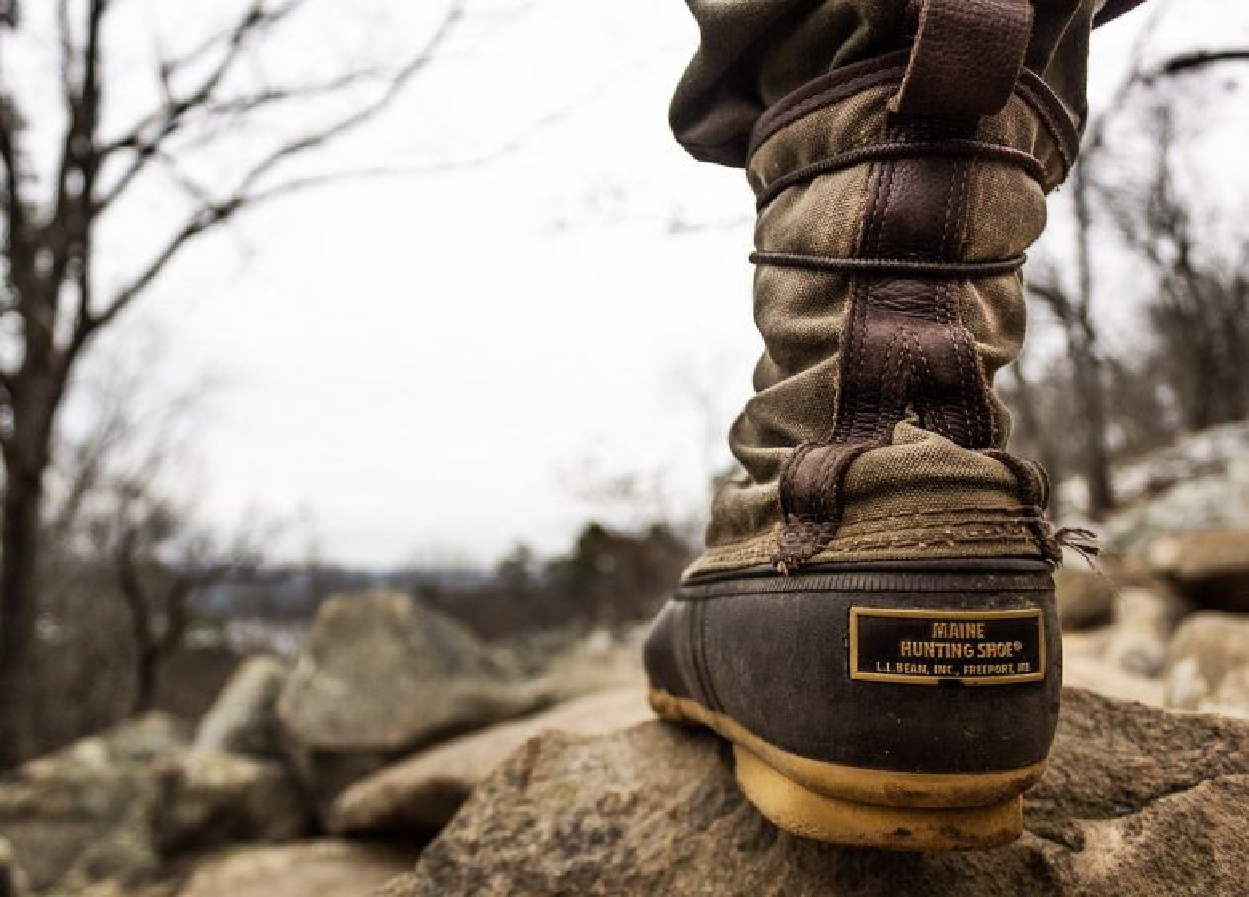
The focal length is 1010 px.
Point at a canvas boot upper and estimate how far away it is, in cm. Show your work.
Position in the image: (892, 316)
Edge pixels: (854, 556), (964, 23)
Size in pixels = √((964 − 854)² + (556 − 23)²) = 544 px
Actual size ≈ 15.8 cm
Depth = focal length × actual size ÷ size in pixels = 1010 × 15.8 ÷ 544 = 29.3 cm
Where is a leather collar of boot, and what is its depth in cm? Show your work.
Position in the image: (913, 143)
Edge pixels: (753, 130), (1073, 127)
Size in pixels = √((1073 − 753)² + (130 − 127)²) = 320 px
Actual size ≈ 9.6 cm
Depth = focal length × actual size ÷ size in pixels = 1010 × 9.6 ÷ 320 = 30.3 cm
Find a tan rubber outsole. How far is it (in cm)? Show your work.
Position in the image: (865, 795)
Edge pixels: (650, 705), (1022, 830)
Size in pixels = √((1022 − 650)² + (830 − 705)²) = 392 px
Actual size ≈ 10.5 cm
Depth = focal length × actual size ÷ size in pixels = 1010 × 10.5 ÷ 392 = 27.1 cm
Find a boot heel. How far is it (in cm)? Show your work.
Position in the image: (871, 819)
Edge pixels: (740, 787), (1016, 838)
Size in pixels = √((1016 − 740)² + (838 − 787)²) = 281 px
Actual size ≈ 7.6 cm
Depth = focal length × actual size ÷ size in pixels = 1010 × 7.6 ÷ 281 = 27.3 cm
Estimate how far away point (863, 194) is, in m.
0.291
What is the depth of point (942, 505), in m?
0.267
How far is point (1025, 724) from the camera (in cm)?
26.2
